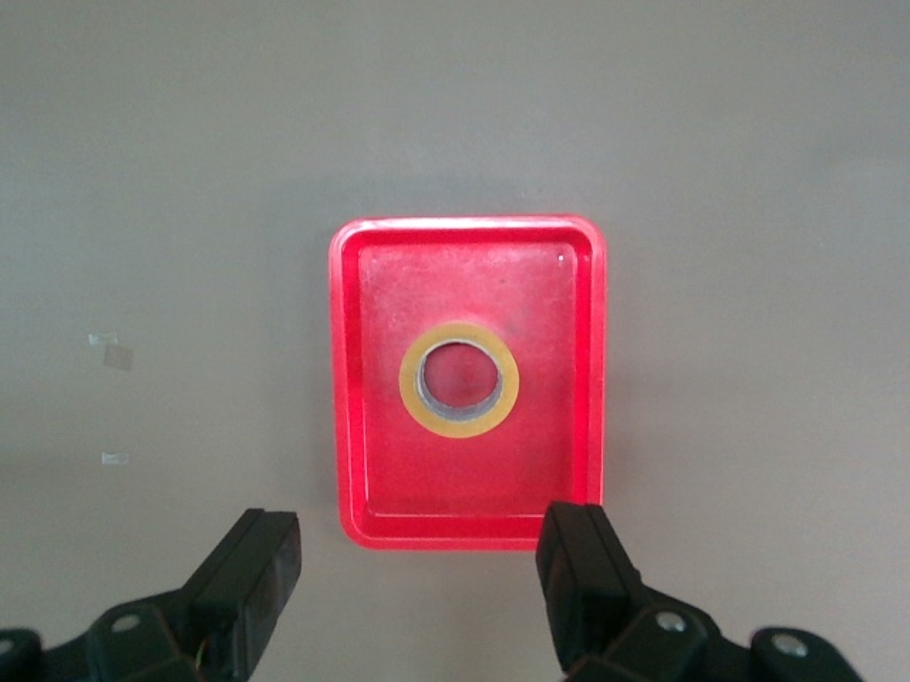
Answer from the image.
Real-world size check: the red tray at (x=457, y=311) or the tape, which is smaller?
The tape.
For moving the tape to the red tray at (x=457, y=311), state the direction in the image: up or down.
Up.
